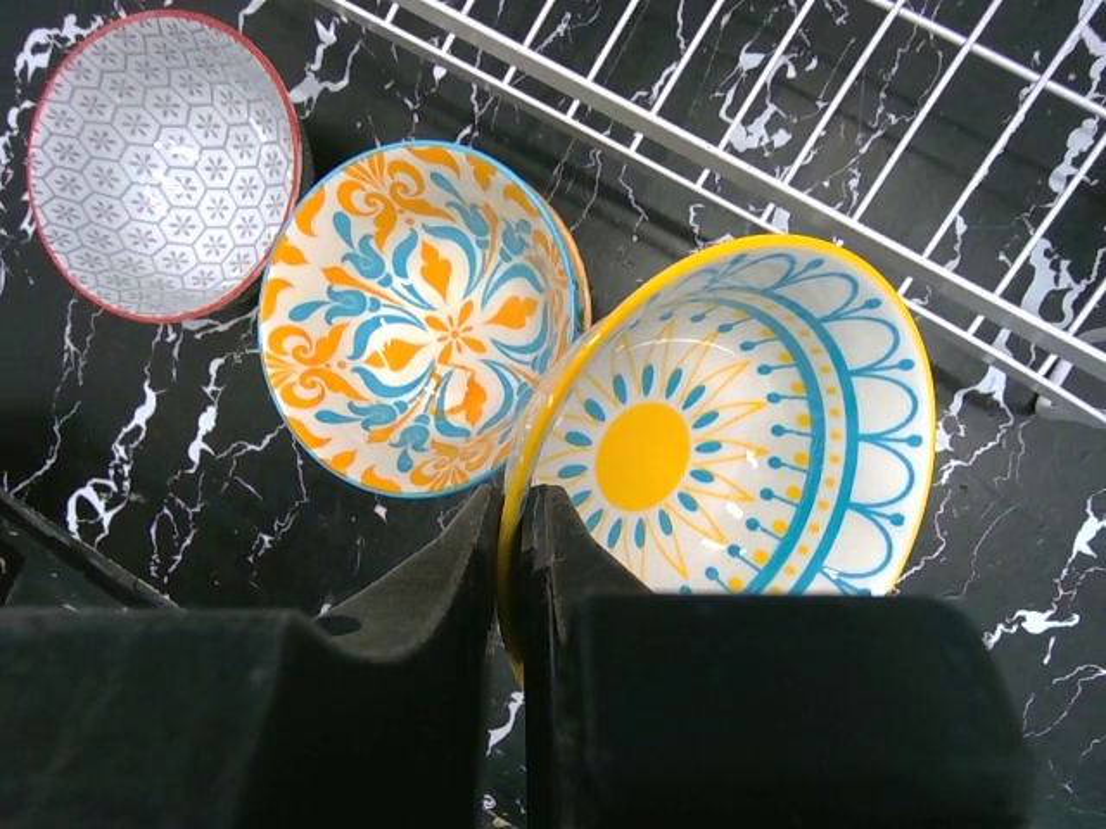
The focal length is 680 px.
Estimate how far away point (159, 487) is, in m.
0.330
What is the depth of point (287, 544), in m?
0.320
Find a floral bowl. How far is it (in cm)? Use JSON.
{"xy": [420, 303], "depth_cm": 27.8}
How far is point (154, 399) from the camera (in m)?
0.328
